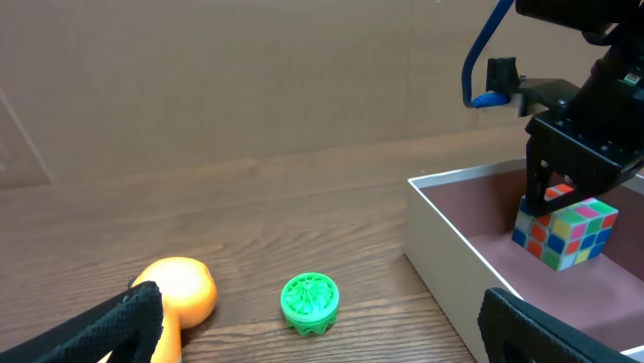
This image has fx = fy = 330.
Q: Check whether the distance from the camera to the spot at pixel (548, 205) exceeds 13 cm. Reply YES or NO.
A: YES
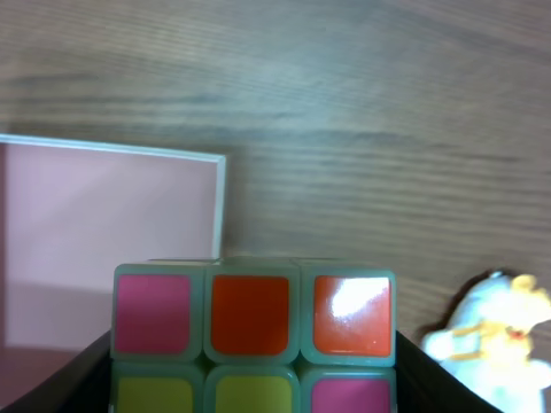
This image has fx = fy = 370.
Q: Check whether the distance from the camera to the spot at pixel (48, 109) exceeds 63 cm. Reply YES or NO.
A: NO
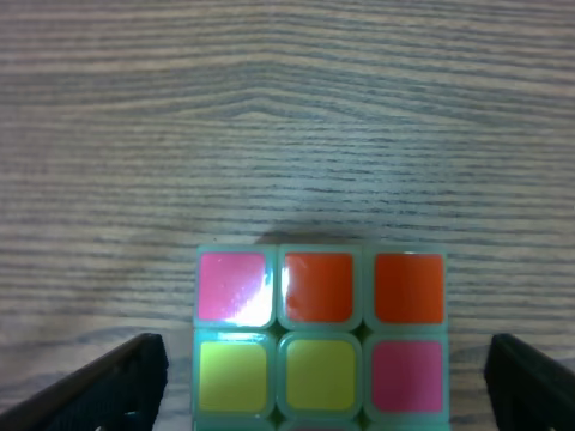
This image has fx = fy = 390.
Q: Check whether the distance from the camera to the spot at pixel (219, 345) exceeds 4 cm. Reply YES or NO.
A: YES
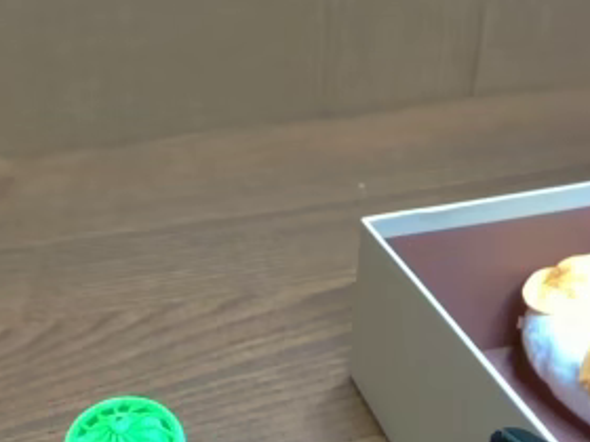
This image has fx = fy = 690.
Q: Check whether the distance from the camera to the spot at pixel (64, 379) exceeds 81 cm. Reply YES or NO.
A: NO
